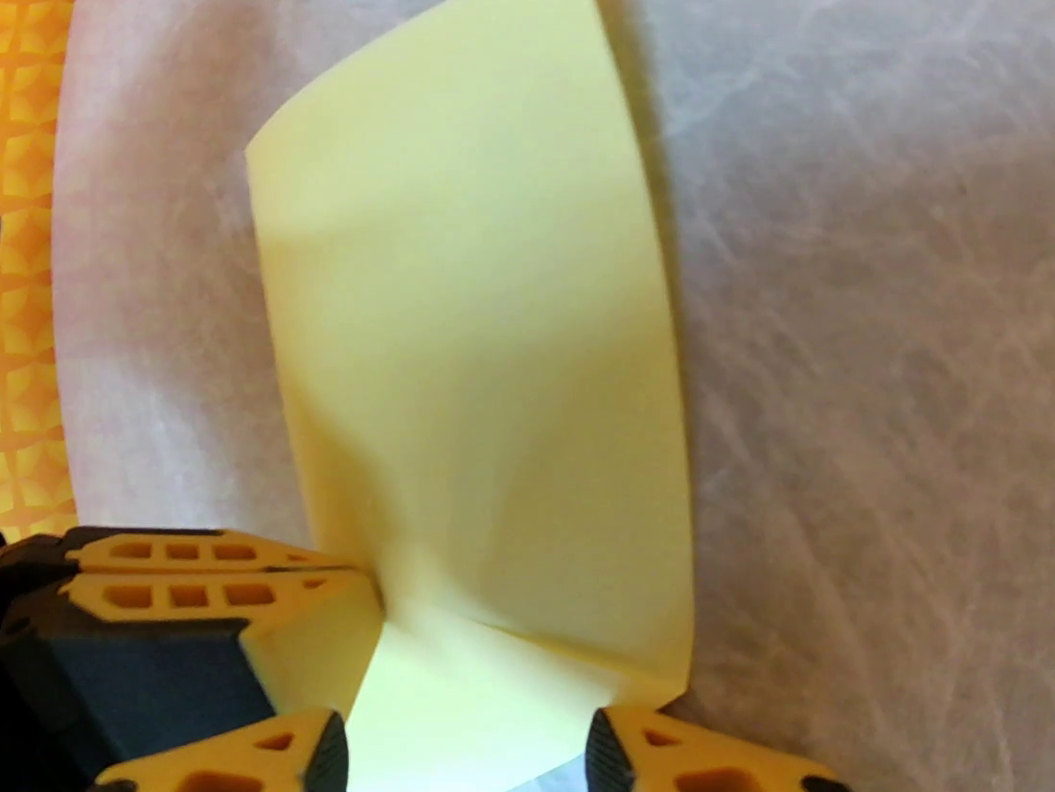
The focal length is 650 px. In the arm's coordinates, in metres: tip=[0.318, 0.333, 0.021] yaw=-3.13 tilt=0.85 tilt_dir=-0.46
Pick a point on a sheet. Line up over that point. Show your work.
Sheet: pixel (464, 330)
Spot straight below the gripper: (540, 676)
Offset right in the image ≈ -0.015 m
Offset up in the image ≈ 0.057 m
Image right, in the arm's axes = (cos(yaw), sin(yaw)) = (cos(-3.13), sin(-3.13)) = (-1.000, -0.012)
Image up, in the arm's axes = (-sin(yaw), cos(yaw)) = (0.012, -1.000)
Move = offset right · image right + offset up · image up = -0.015 · (-1.000, -0.012) + 0.057 · (0.012, -1.000) = (0.016, -0.057) m
Goal = tip + move = (0.318, 0.333) + (0.016, -0.057) = (0.334, 0.276) m
Length of the move = √(0.016² + (-0.057)²) = 0.059 m
Lined up before moving (within 0.02 m)? 0.059 ≥ 0.02, so no
